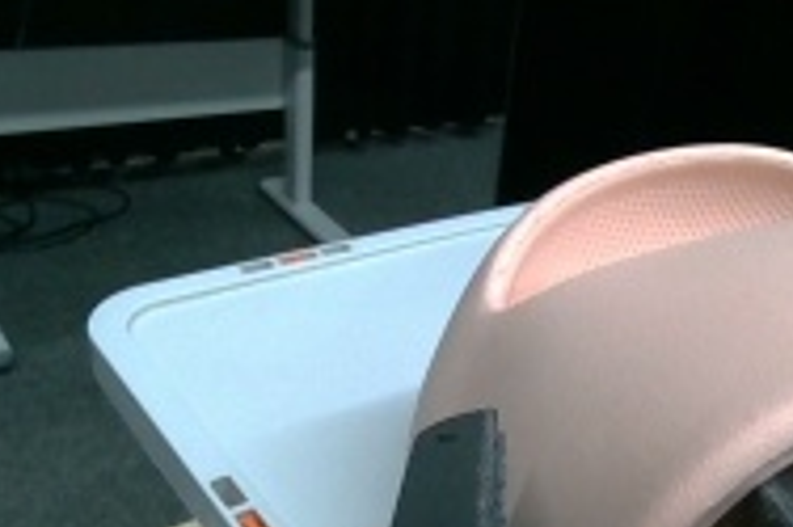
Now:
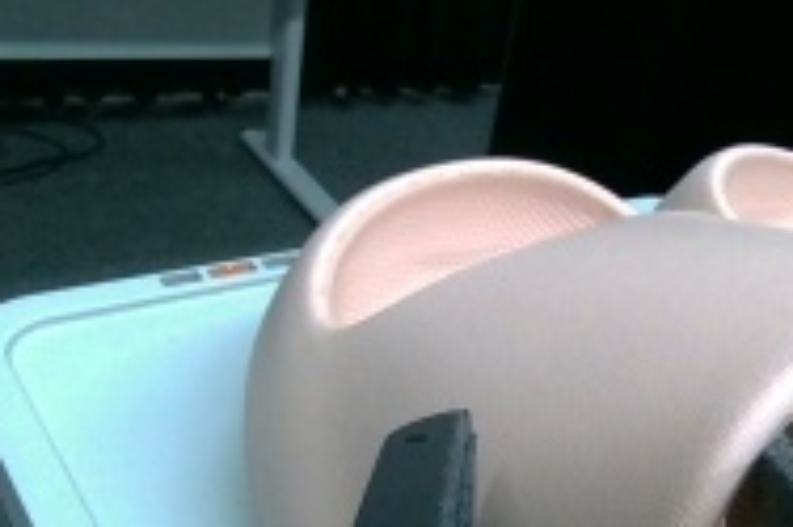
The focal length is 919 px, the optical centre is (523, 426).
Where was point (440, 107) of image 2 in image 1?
[449, 142]
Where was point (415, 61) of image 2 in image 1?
[421, 99]
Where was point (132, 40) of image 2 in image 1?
[153, 102]
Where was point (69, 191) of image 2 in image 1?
[102, 251]
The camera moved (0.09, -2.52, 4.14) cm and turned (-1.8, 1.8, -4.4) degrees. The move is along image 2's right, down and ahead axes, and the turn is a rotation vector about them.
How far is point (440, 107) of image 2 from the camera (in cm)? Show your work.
Same point in image 1: (449, 142)
Lens distortion: small
Corrected for the turn = (449, 142) rotated by (1.8, -1.8, 4.4) degrees = (442, 103)
Parallax in y = 103 − 107 = -4 px, too small to triangulate
Estimated depth ≈ 260.7 cm
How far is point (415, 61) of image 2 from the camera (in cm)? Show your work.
Same point in image 1: (421, 99)
Lens distortion: small
Corrected for the turn = (421, 99) rotated by (1.8, -1.8, 4.4) degrees = (417, 57)
Parallax in y = 57 − 61 = -4 px, too small to triangulate
Estimated depth ≈ 248.2 cm
